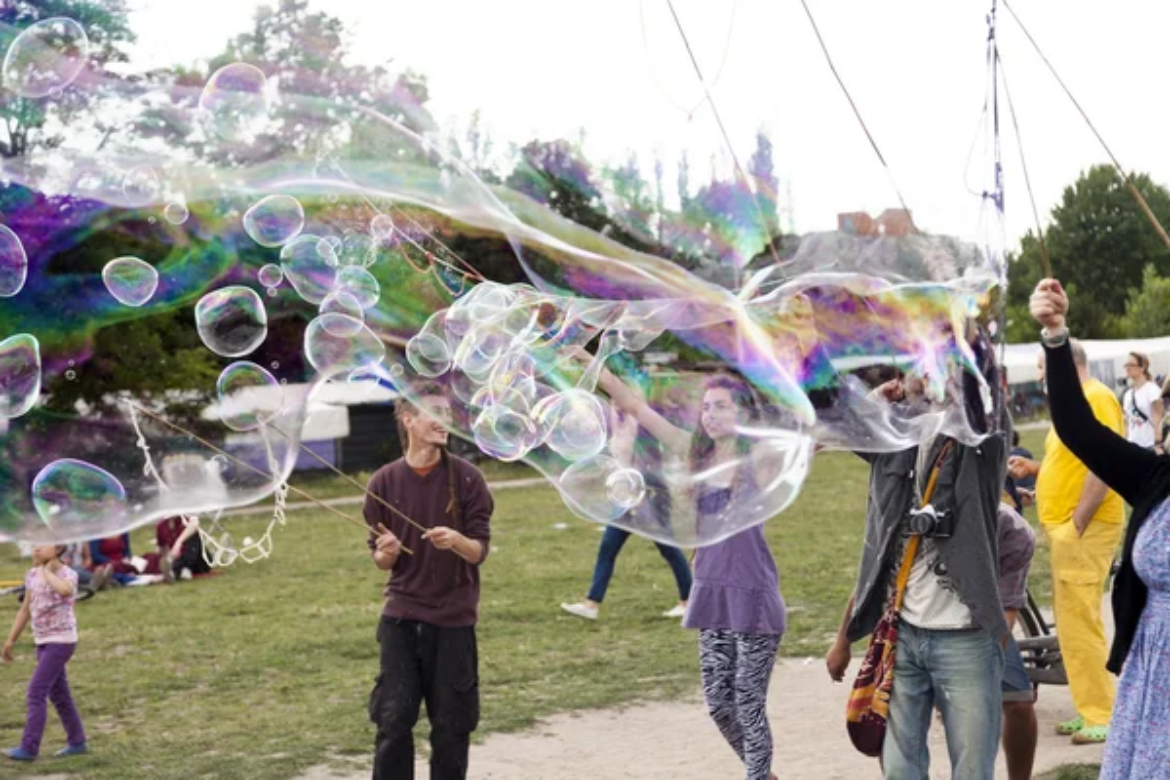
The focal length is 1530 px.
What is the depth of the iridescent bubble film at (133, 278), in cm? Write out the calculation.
Edges: (102, 281), (158, 281)
True span ≈ 19.8 cm
Span in pixels = 158 - 102 = 56 px
Distance from the camera = focal length * true span / span in pixels = 1530 * 19.8 / 56 = 541.0 cm
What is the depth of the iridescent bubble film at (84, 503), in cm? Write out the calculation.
Edges: (31, 498), (127, 498)
True span ≈ 33.2 cm
Span in pixels = 127 - 31 = 96 px
Distance from the camera = focal length * true span / span in pixels = 1530 * 33.2 / 96 = 529.1 cm
